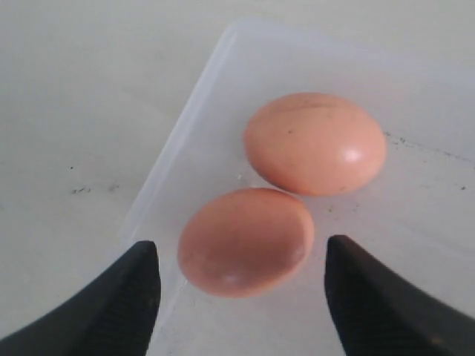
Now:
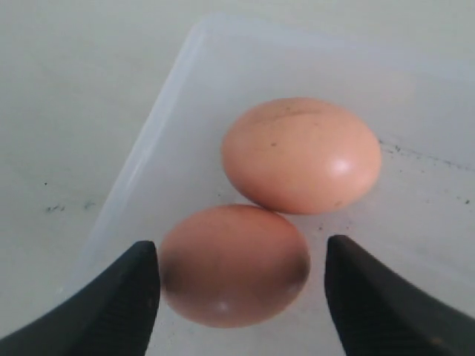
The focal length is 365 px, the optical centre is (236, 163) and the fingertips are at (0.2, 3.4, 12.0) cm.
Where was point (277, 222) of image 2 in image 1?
[290, 202]
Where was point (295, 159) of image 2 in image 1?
[310, 146]
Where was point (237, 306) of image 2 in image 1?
[246, 279]
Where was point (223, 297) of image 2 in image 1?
[236, 271]
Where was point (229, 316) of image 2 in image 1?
[239, 288]
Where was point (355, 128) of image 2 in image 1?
[364, 122]
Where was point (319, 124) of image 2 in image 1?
[332, 117]
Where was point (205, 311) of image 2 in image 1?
[218, 285]
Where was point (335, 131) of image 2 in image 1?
[345, 123]
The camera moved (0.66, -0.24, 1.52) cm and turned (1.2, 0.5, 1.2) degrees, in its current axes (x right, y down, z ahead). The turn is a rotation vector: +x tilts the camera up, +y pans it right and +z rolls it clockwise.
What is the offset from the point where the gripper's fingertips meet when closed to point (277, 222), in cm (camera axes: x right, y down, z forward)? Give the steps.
Same point in image 1: (290, 202)
Lens distortion: small
Corrected for the turn = (290, 202) rotated by (-1.2, -0.5, -1.2) degrees = (288, 209)
Parallax in y = 209 - 222 = -13 px
Pixels from centre = 209 - 163 = 46 px
Depth = (focal length * move down - pixels from centre * move ahead) / parallax = (365 * (-0.24) - 46 * 1.52) / (-13) = (-87.6 - 69.92) / (-13) = -157.52 / (-13) = 12.1 cm
Right of the camera = (x - centre x) * depth / focal length = (277 - 236) * 12.1 / 365 = 1.4 cm
Down from the camera = (y - centre y) * depth / focal length = (222 - 163) * 12.1 / 365 = 2.0 cm
From the fingertips = (right, down, depth) - fingertips = (1.4, 2.0, 12.1) - (0.2, 3.4, 12.0) = (1.2, -1.4, 0.1) cm
Between the fingers? maybe
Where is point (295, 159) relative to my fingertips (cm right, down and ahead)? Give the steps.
Same point in image 1: (310, 146)
Lens distortion: small
Corrected for the turn = (310, 146) rotated by (-1.2, -0.5, -1.2) degrees = (306, 152)
Parallax in x = 306 - 295 = 11 px
Pixels from centre = 306 - 236 = 70 px
Depth = (focal length * move right - pixels from centre * move ahead) / parallax = (365 * 0.66 - 70 * 1.52) / 11 = (240.9 - 106.4) / 11 = 134.5 / 11 = 12.2 cm
Right of the camera = (x - centre x) * depth / focal length = (295 - 236) * 12.2 / 365 = 2.0 cm
Down from the camera = (y - centre y) * depth / focal length = (159 - 163) * 12.2 / 365 = -0.1 cm
From the fingertips = (right, down, depth) - fingertips = (2.0, -0.1, 12.2) - (0.2, 3.4, 12.0) = (1.8, -3.5, 0.2) cm
Between the fingers? no
